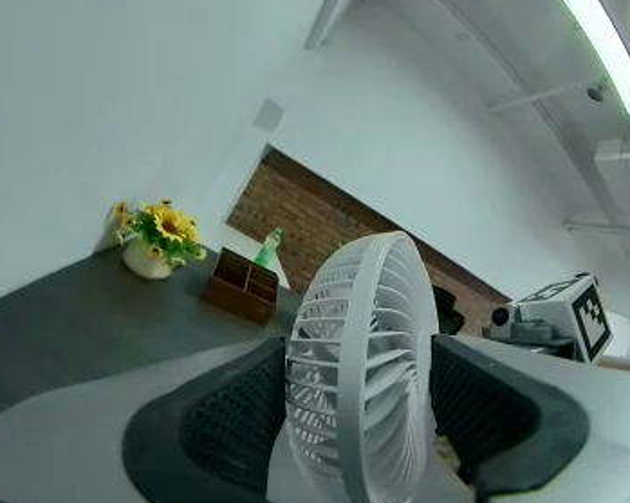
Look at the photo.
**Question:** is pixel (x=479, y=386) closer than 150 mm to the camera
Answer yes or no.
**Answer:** Yes.

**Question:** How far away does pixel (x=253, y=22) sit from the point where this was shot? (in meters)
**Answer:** 0.601 m.

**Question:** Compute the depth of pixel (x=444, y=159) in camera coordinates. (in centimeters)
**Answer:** 230.5 cm.

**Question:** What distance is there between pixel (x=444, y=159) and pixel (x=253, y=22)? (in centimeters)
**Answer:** 222.9 cm.

